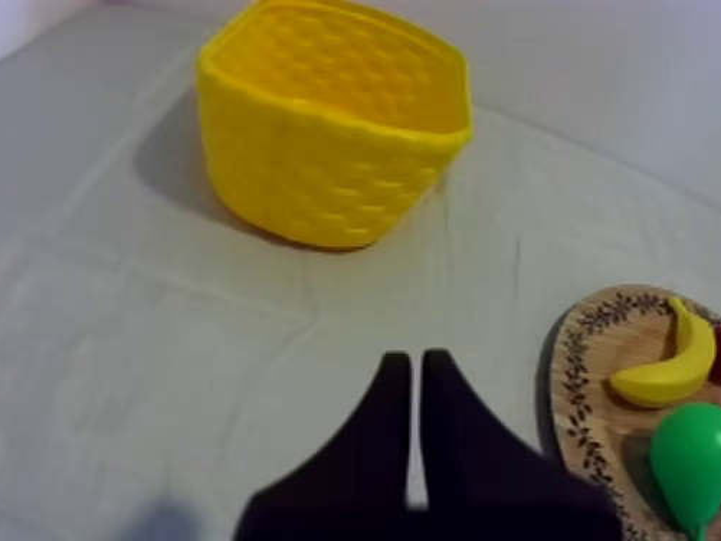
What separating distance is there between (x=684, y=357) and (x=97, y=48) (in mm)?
680

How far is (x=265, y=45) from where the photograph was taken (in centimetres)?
46.4

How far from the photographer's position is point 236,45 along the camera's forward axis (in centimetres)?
40.3

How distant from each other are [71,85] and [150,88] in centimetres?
8.7

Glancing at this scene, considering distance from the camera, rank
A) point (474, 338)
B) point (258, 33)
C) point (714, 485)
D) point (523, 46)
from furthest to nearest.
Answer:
point (523, 46), point (258, 33), point (474, 338), point (714, 485)

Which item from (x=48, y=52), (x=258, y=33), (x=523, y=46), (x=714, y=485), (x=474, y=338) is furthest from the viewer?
(x=523, y=46)

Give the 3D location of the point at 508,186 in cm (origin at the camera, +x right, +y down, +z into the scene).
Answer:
(15.1, -8.7, 55.5)

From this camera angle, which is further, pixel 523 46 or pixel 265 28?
pixel 523 46

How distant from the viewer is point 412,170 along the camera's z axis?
13.93 inches

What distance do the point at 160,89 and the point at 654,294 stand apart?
0.524 meters

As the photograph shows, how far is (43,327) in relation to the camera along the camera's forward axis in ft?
0.995

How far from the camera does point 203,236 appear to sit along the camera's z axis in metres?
0.396

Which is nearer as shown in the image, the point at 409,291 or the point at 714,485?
the point at 714,485

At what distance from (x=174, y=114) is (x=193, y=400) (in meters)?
0.308

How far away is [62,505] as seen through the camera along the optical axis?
0.764 feet

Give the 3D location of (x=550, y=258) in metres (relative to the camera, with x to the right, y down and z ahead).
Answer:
(0.172, -0.011, 0.488)

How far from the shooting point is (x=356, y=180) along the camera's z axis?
0.354 metres

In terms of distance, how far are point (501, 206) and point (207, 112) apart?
29.9 centimetres

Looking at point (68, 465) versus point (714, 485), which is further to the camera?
point (714, 485)

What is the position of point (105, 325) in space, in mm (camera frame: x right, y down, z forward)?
(-159, 34, 319)

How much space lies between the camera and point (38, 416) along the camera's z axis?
0.263 meters

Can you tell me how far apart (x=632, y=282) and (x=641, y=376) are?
0.510 feet

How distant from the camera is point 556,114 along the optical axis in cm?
65.9
